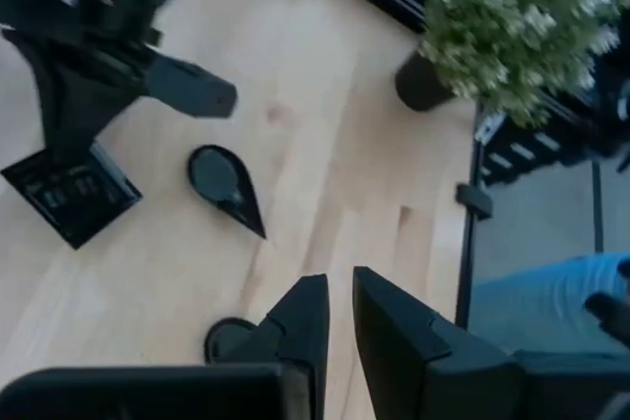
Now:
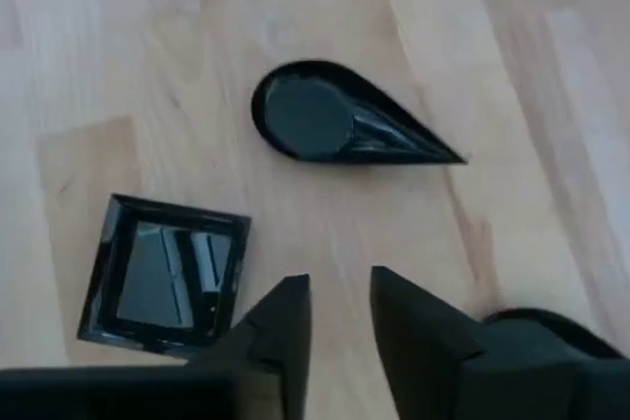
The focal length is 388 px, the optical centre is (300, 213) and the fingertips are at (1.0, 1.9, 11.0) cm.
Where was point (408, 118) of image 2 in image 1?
[256, 208]
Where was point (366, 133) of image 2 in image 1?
[235, 203]
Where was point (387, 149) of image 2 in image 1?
[238, 215]
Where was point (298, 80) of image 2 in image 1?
[220, 156]
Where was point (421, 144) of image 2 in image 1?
[255, 225]
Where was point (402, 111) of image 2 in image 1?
[256, 203]
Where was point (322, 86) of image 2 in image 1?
[229, 166]
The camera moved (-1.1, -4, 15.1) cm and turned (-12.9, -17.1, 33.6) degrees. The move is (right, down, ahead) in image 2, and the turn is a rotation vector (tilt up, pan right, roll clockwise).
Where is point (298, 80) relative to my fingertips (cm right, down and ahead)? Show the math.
Match in image 1: (220, 156)
Lens distortion: small, but the point shifts too little to triangulate reliably
Estimated depth ≈ 18.2 cm
Right of the camera = (x − centre x) × depth ÷ focal length = (298 − 300) × 18.2 ÷ 388 = -0.1 cm
Down from the camera = (y − centre y) × depth ÷ focal length = (80 − 213) × 18.2 ÷ 388 = -6.2 cm
From the fingertips = (right, down, depth) − fingertips = (-0.1, -6.2, 18.2) − (1.0, 1.9, 11.0) = (-1.1, -8.1, 7.2) cm
Between the fingers? no
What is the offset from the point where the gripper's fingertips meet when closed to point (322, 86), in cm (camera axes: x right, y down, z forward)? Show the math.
Match in image 1: (229, 166)
Lens distortion: small, but the point shifts too little to triangulate reliably
Estimated depth ≈ 17.9 cm
Right of the camera = (x − centre x) × depth ÷ focal length = (322 − 300) × 17.9 ÷ 388 = 1.0 cm
Down from the camera = (y − centre y) × depth ÷ focal length = (86 − 213) × 17.9 ÷ 388 = -5.9 cm
From the fingertips = (right, down, depth) − fingertips = (1.0, -5.9, 17.9) − (1.0, 1.9, 11.0) = (0.0, -7.8, 6.9) cm
Between the fingers? no
